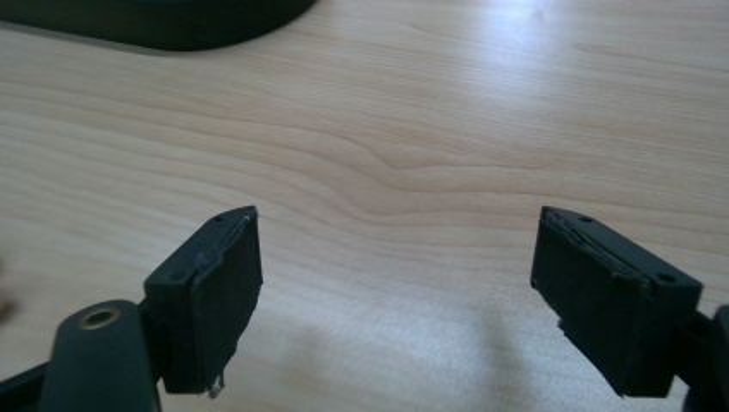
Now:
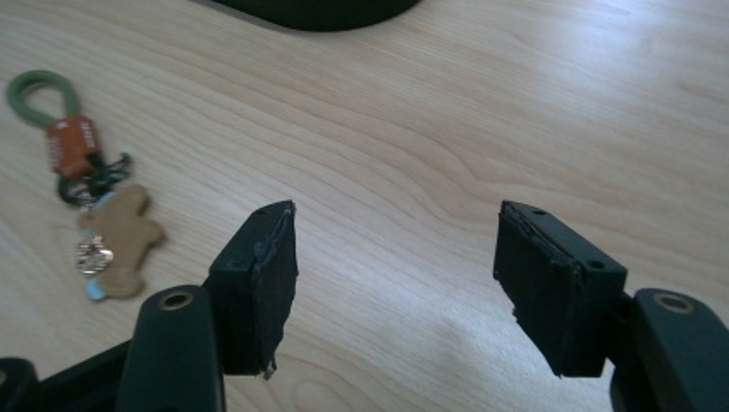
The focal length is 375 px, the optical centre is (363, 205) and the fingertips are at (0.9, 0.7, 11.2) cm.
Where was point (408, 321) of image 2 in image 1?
[333, 345]
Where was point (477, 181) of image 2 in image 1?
[392, 170]
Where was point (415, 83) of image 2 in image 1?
[313, 83]
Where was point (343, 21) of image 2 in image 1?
[229, 36]
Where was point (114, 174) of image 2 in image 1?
out of view
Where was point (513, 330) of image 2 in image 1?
[460, 330]
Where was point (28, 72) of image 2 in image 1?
out of view
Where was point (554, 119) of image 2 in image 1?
[467, 95]
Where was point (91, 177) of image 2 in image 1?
out of view
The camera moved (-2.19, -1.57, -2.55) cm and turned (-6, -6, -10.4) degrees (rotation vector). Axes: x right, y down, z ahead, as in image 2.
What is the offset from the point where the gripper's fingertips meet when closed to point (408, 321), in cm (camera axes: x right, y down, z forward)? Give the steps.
In image 1: (333, 345)
Lens distortion: small
With the camera's turn undone = (333, 345) rotated by (6, 6, 10.4) degrees = (352, 297)
Disparity in x = 352 - 408 = -56 px
Pixels from centre = 352 - 363 = -11 px
Depth = (focal length × move right - pixels from centre × move ahead) / disparity = (375 × (-2.19) - (-11) × (-2.55)) / (-56) = (-821.25 - 28.05) / (-56) = -849.3 / (-56) = 15.2 cm
Right of the camera = (x - centre x) × depth / focal length = (408 - 363) × 15.2 / 375 = 1.8 cm
Down from the camera = (y - centre y) × depth / focal length = (321 - 205) × 15.2 / 375 = 4.7 cm
From the fingertips = (right, down, depth) - fingertips = (1.8, 4.7, 15.2) - (0.9, 0.7, 11.2) = (0.9, 4.0, 4.0) cm
If I closed now, would that point be between the fingertips? no
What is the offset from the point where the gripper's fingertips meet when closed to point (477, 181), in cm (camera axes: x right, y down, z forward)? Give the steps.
In image 1: (392, 170)
Lens distortion: small
With the camera's turn undone = (392, 170) rotated by (6, 6, 10.4) degrees = (442, 139)
Disparity in y = 139 - 181 = -42 px
Pixels from centre = 139 - 205 = -66 px
Depth = (focal length × move down - pixels from centre × move ahead) / disparity = (375 × (-1.57) - (-66) × (-2.55)) / (-42) = (-588.75 - 168.3) / (-42) = -757.05 / (-42) = 18.0 cm
Right of the camera = (x - centre x) × depth / focal length = (477 - 363) × 18.0 / 375 = 5.5 cm
Down from the camera = (y - centre y) × depth / focal length = (181 - 205) × 18.0 / 375 = -1.2 cm
From the fingertips = (right, down, depth) - fingertips = (5.5, -1.2, 18.0) - (0.9, 0.7, 11.2) = (4.6, -1.9, 6.8) cm
If I closed now, would that point be between the fingertips? no
